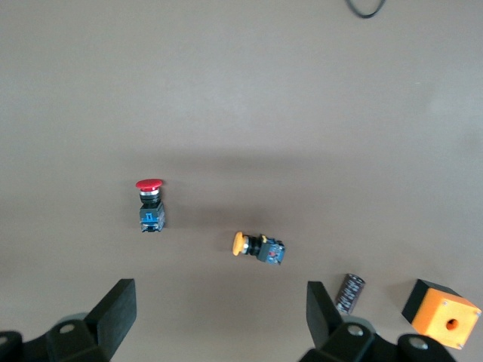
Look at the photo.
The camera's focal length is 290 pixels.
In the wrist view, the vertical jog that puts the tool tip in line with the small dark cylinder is 166 mm down.
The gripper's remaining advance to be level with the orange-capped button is 301 mm.
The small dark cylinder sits 500 mm from the camera.
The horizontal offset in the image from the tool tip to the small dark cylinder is 195 mm right.
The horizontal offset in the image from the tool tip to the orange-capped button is 37 mm right.
